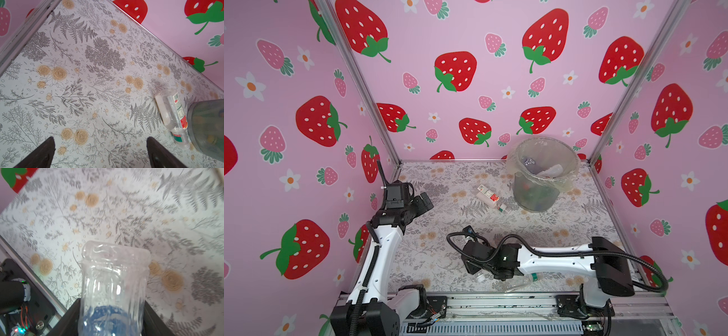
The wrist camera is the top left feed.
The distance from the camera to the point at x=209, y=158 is 44.7 centimeters.
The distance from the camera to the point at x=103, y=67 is 32.9 centimeters.
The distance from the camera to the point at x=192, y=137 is 41.8 centimeters.
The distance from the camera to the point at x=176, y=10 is 40.1 centimeters.
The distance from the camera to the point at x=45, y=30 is 27.3 centimeters.
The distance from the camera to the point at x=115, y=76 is 33.9 centimeters.
